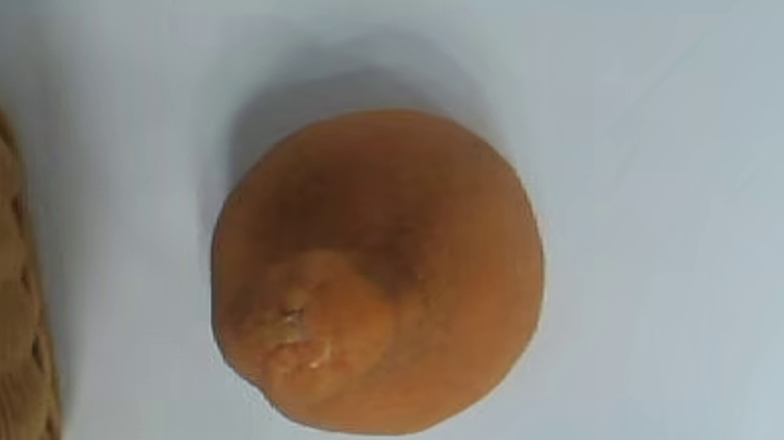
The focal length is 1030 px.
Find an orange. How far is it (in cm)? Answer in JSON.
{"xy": [378, 270], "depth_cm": 22.2}
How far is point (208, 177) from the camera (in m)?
0.291
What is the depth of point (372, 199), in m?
0.235
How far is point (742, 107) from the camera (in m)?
0.260
